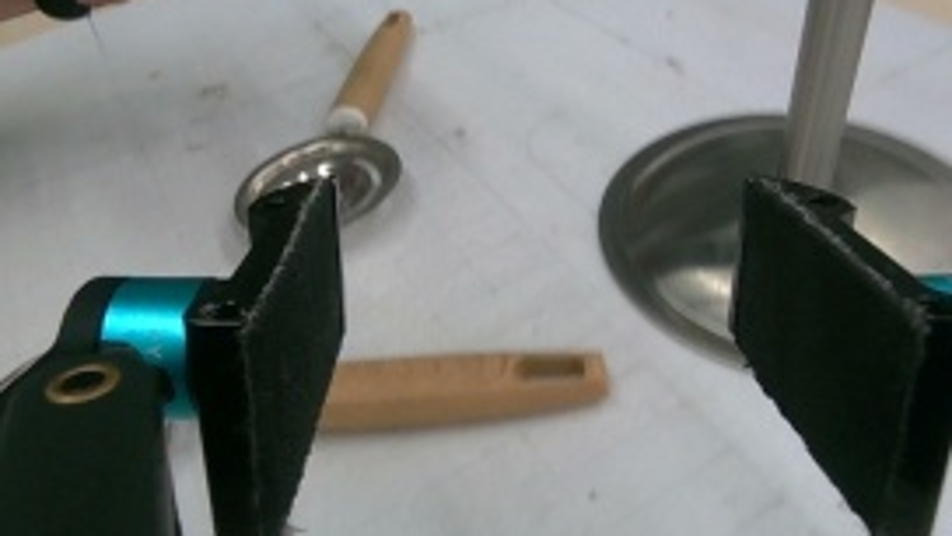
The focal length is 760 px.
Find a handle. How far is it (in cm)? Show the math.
Pixel: (453, 390)
Edge pixels: (460, 354), (464, 420)
Apparent size = sqrt((464 - 460)^2 + (420 - 354)^2) = 66 px
Actual size ≈ 2.0 cm
Distance = focal length * actual size / apparent size = 760 * 2.0 / 66 = 23.0 cm
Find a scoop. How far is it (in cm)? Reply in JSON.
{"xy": [344, 155], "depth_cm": 34.7}
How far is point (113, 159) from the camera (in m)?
0.392
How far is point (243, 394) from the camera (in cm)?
6.9
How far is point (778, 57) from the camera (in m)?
0.386
